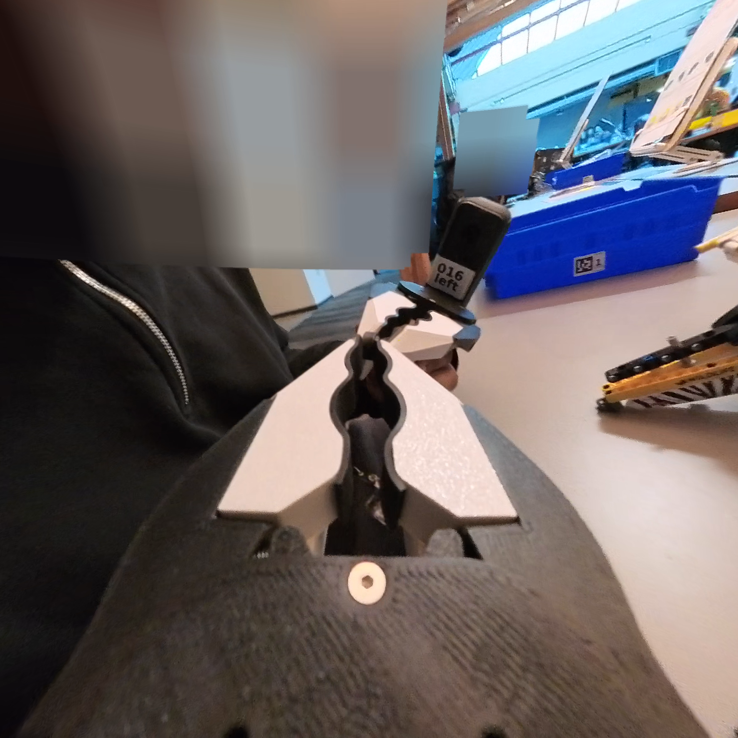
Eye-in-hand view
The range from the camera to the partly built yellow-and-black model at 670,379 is 8 inches.
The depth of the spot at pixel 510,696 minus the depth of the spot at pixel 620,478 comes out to -6 inches.
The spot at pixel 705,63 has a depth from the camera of 33 inches.
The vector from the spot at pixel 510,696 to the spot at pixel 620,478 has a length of 8 inches.
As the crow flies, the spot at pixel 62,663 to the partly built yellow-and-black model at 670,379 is 14 inches.
